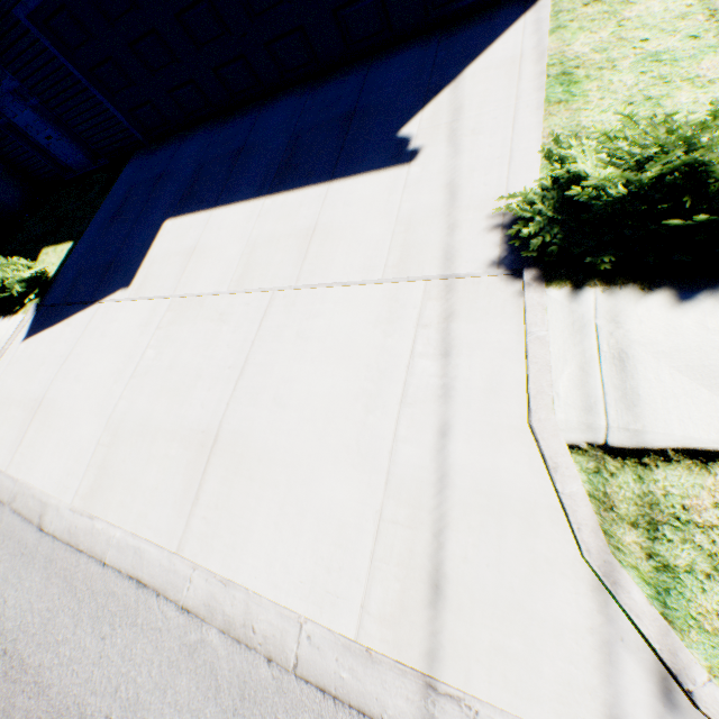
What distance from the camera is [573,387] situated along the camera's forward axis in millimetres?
2738

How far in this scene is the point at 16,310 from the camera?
8281 mm

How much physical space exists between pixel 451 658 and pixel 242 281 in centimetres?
483

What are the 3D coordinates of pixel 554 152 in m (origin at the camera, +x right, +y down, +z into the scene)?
(2.10, -2.23, 3.87)

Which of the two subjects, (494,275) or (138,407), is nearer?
(494,275)

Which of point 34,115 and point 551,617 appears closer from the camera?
point 551,617

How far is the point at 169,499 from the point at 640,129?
560 centimetres

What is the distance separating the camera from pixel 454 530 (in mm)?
2707

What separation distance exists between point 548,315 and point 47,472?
6.79 m

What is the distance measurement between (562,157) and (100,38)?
9400 mm

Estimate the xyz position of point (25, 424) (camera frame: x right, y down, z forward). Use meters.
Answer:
(-5.60, 1.08, 6.03)

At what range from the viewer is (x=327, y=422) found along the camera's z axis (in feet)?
11.6

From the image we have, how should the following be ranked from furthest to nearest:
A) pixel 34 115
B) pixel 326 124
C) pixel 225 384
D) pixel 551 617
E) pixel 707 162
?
pixel 34 115 → pixel 326 124 → pixel 225 384 → pixel 707 162 → pixel 551 617

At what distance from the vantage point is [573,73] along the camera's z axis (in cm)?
423

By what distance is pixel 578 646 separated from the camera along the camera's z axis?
218cm

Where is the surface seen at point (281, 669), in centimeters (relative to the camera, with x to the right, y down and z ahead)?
(-61, 243, 282)

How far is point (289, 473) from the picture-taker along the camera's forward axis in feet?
11.5

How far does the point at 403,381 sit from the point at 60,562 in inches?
186

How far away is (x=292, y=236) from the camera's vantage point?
5.19m

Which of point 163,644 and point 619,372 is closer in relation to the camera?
point 619,372

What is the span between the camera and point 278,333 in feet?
14.6

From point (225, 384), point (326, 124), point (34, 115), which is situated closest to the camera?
point (225, 384)

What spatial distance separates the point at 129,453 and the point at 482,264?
4.80 metres
